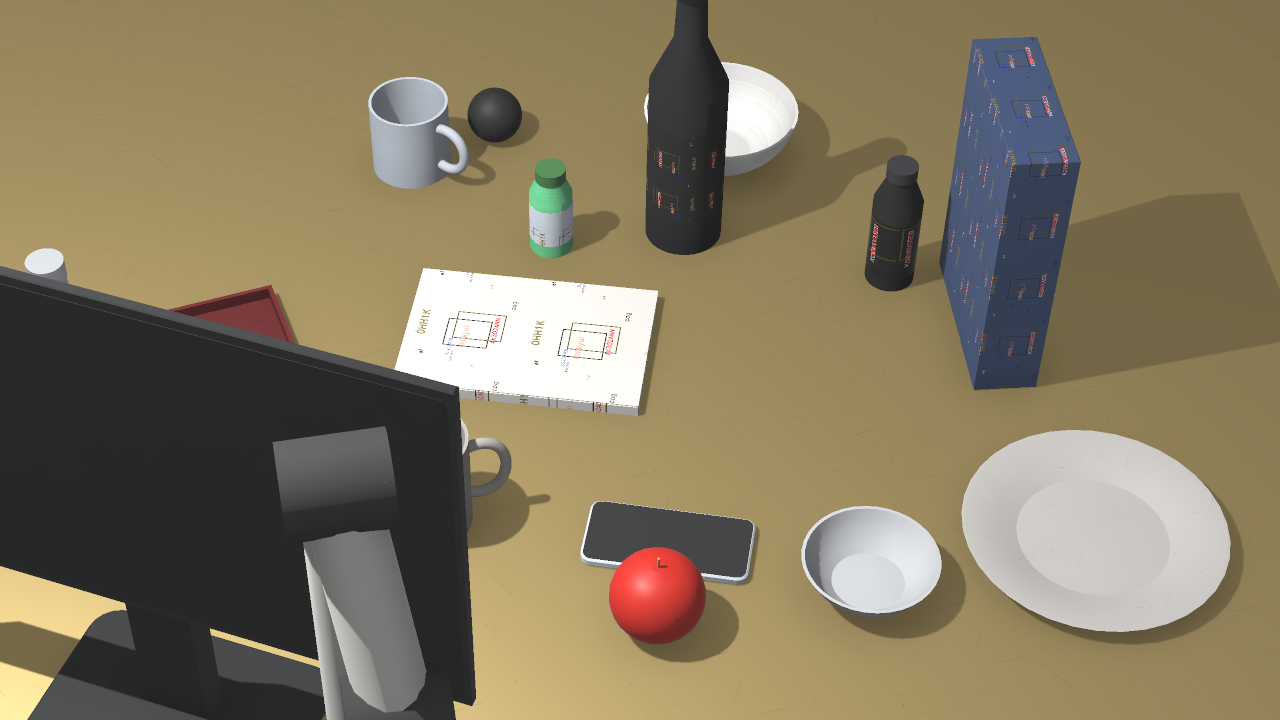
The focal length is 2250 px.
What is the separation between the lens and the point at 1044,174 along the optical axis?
1.925 meters

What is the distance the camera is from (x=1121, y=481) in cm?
202.0

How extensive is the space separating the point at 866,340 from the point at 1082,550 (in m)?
0.313

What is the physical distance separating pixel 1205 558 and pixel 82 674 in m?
0.954

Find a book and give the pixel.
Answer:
[531, 340]

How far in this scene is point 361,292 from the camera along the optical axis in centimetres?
218.8

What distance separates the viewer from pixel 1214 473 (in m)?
2.037

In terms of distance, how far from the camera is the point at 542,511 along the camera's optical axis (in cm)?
199.1

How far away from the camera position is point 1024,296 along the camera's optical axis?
2.026 metres

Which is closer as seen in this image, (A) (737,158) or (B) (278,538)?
(B) (278,538)

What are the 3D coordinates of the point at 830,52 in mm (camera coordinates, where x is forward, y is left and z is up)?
(2474, -209, 337)

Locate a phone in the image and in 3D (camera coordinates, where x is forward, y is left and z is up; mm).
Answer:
[672, 530], at (1967, -28, -149)

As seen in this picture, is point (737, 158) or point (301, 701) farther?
point (737, 158)

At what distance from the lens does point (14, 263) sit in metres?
2.209

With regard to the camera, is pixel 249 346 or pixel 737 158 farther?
pixel 737 158

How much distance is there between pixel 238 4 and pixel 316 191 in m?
0.340

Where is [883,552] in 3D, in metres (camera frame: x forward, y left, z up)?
(1.956, -0.211, -0.167)

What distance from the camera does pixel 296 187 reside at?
2297 mm

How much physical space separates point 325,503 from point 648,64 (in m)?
1.224
